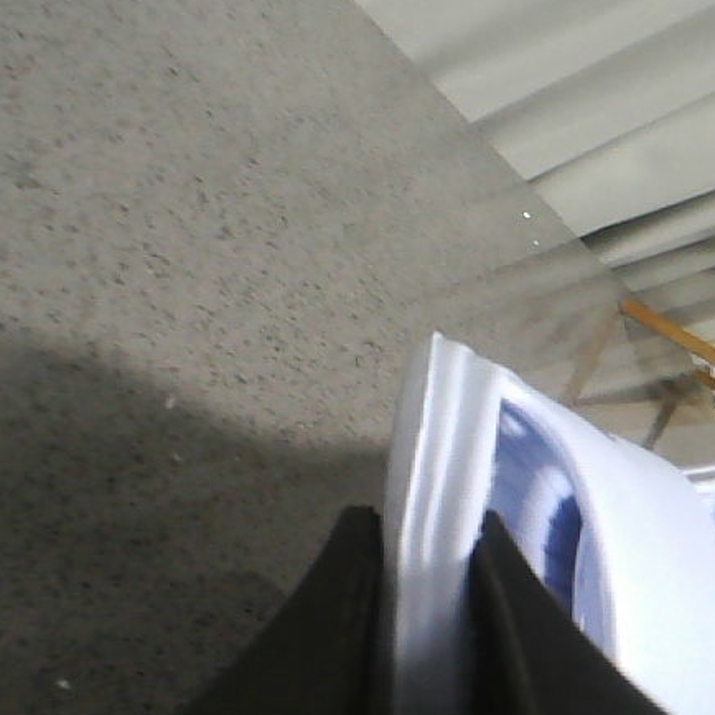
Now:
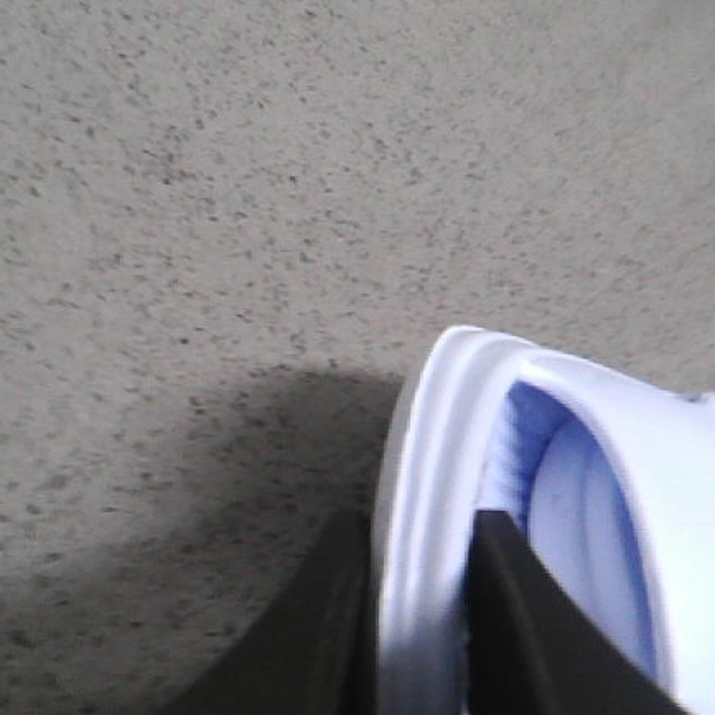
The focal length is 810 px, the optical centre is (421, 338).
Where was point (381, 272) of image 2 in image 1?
[175, 306]
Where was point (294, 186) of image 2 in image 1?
[123, 216]
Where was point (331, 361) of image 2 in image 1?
[116, 370]
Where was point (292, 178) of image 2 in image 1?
[123, 208]
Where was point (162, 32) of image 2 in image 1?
[47, 55]
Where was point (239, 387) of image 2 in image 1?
[34, 375]
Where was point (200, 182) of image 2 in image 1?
[46, 193]
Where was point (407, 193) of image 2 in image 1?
[214, 245]
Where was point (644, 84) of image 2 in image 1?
[420, 201]
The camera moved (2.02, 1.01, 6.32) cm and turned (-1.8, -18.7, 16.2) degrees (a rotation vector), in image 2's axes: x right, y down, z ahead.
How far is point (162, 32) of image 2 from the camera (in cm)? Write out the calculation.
Match in image 1: (47, 55)
Lens distortion: small
Corrected for the turn = (47, 55) rotated by (1.8, 18.7, -16.2) degrees = (270, 127)
Shift in x = 270 − 162 = 108 px
Pixels from centre = 270 − 421 = -151 px
Depth = (focal length × move right − pixels from centre × move ahead) ÷ shift = (810 × 2.02 − (-151) × 6.32) ÷ 108 = (1636.2 − (-954.32)) ÷ 108 = 2590.52 ÷ 108 = 24.0 cm
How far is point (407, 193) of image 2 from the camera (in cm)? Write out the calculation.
Match in image 1: (214, 245)
Lens distortion: small
Corrected for the turn = (214, 245) rotated by (1.8, 18.7, -16.2) degrees = (459, 246)
Shift in y = 246 − 193 = 53 px
Pixels from centre = 246 − 338 = -92 px
Depth = (focal length × move down − pixels from centre × move ahead) ÷ shift = (810 × 1.01 − (-92) × 6.32) ÷ 53 = (818.1 − (-581.44)) ÷ 53 = 1399.54 ÷ 53 = 26.4 cm
